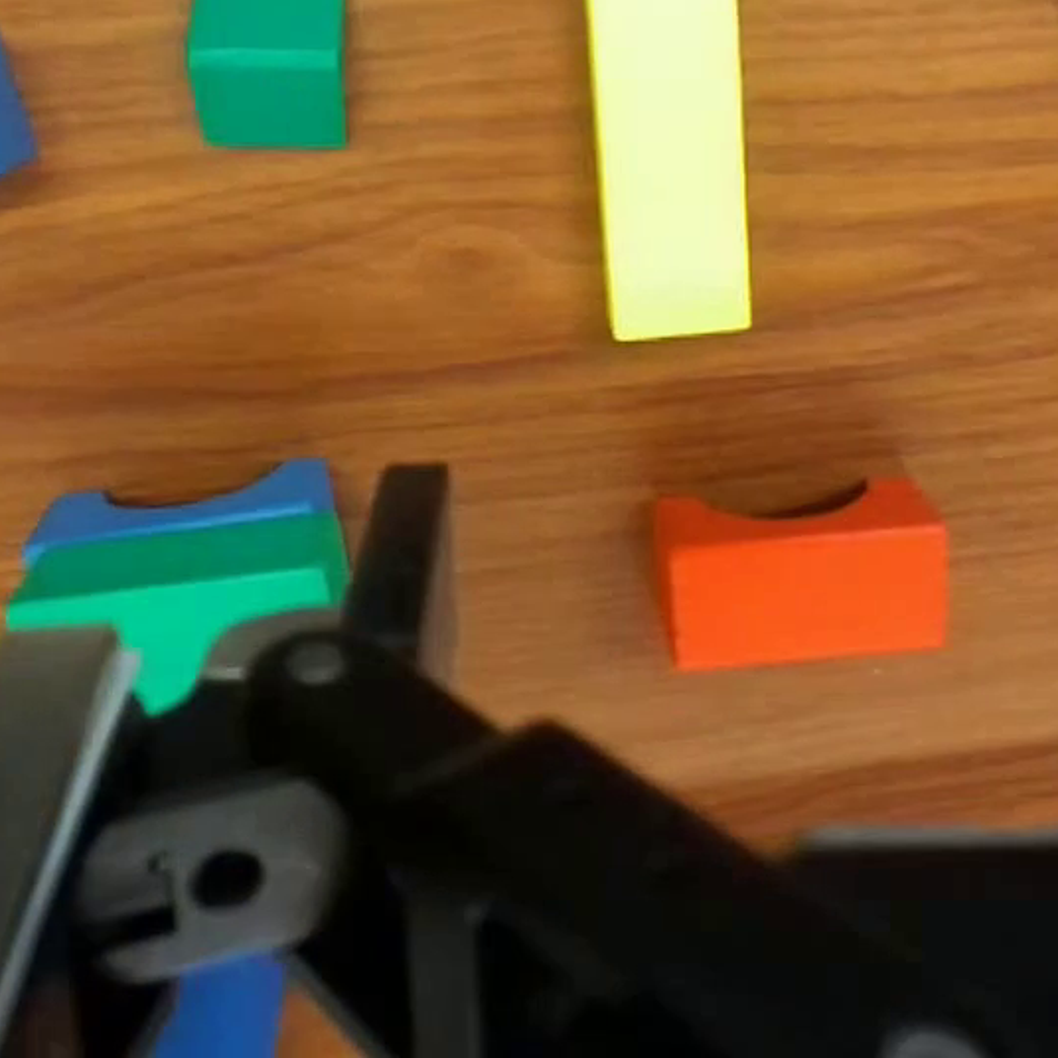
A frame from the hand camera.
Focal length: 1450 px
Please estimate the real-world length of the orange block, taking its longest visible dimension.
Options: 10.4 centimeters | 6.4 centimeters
6.4 centimeters
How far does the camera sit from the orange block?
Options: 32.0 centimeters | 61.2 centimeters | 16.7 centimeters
32.0 centimeters
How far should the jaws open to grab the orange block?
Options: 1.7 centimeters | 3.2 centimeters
3.2 centimeters
